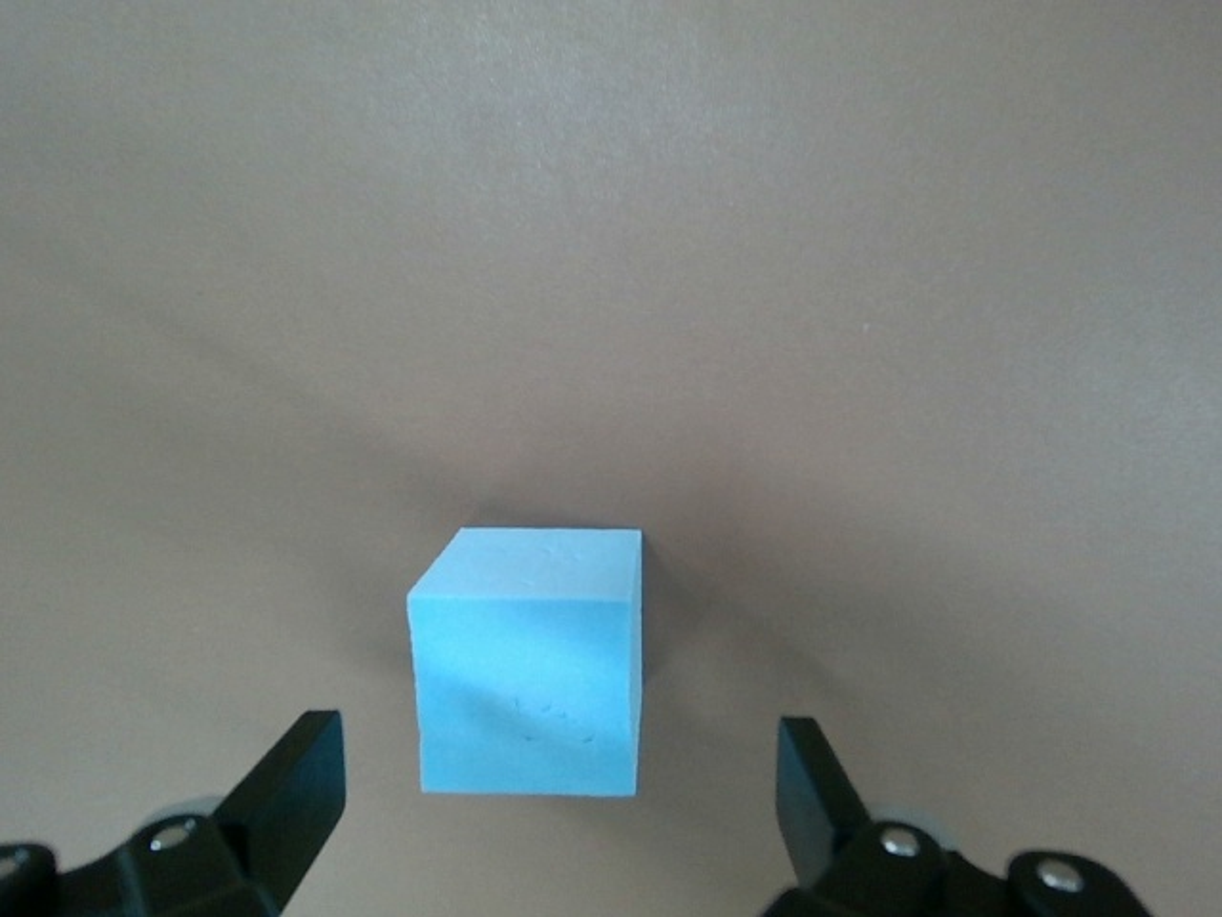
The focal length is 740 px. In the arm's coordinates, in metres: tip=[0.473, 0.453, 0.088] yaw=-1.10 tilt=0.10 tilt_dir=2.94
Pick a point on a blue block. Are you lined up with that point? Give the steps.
Blue block: pixel (529, 665)
Spot straight below the gripper: (580, 664)
Offset right in the image ≈ -0.014 m
Offset up in the image ≈ -0.001 m
Image right, in the arm's axes = (cos(yaw), sin(yaw)) = (cos(-1.10), sin(-1.10)) = (0.454, -0.891)
Image up, in the arm's axes = (-sin(yaw), cos(yaw)) = (0.891, 0.454)
Move = offset right × image right + offset up × image up = -0.014 × (0.454, -0.891) + (-0.001) × (0.891, 0.454) = (-0.007, 0.012) m
New position = tip + move = (0.473, 0.453) + (-0.007, 0.012) = (0.466, 0.465) m
Length of the move = √((-0.007)² + 0.012²) = 0.014 m
Lined up (within 0.02 m)? 0.014 < 0.02, so yes
